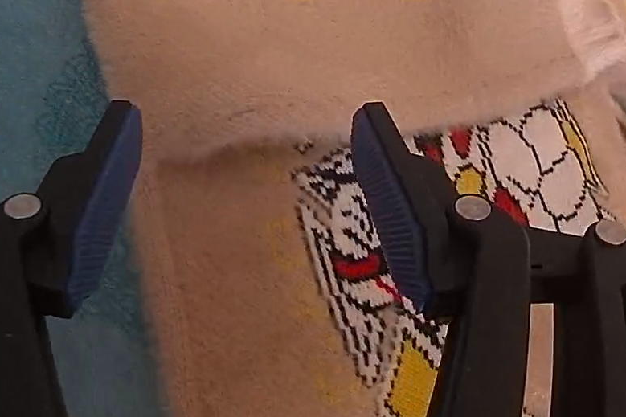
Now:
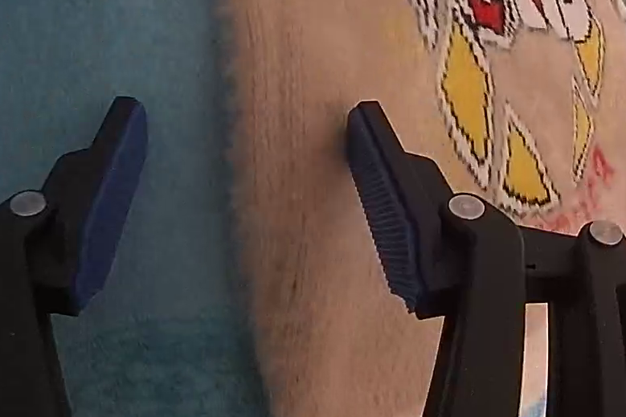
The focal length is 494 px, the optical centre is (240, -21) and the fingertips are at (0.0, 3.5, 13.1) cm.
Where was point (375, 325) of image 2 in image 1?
out of view
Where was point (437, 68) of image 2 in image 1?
[380, 394]
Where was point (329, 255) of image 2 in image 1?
out of view
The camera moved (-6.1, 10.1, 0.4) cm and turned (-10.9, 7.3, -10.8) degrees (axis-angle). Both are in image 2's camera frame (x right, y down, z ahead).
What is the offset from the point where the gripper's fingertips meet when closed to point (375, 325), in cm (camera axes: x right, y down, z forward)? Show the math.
Same point in image 1: out of view, so can't triangulate
Estimated depth ≈ 11.1 cm
Right of the camera ≈ 3.8 cm
Down from the camera ≈ 9.8 cm
Offset = (right, down, depth) − fingertips = (3.8, 9.8, 11.1) − (0.0, 3.5, 13.1) = (3.8, 6.3, -2.0) cm
If I closed now, would that point be between the fingertips? no
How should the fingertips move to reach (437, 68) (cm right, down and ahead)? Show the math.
Same point in image 1: (380, 394)
Lens distortion: large, but it has little effect on this depth
Corrected for the turn = (380, 394) rotated by (10.9, -7.3, 10.8) degrees = (241, 260)
Parallax in x = 241 − 437 = -196 px
Pixels from centre = 241 − 240 = 1 px
Depth = (focal length × move right − pixels from centre × move ahead) / parallax = (494 × (-6.1) − 1 × 0.4) / (-196) = (-3013.4 − 0.4) / (-196) = -3013.8 / (-196) = 15.4 cm
Right of the camera ≈ 6.6 cm
Down from the camera ≈ 3.0 cm
Offset = (right, down, depth) − fingertips = (6.6, 3.0, 15.4) − (0.0, 3.5, 13.1) = (6.6, -0.5, 2.3) cm
If I closed now, would that point be between the fingertips? no
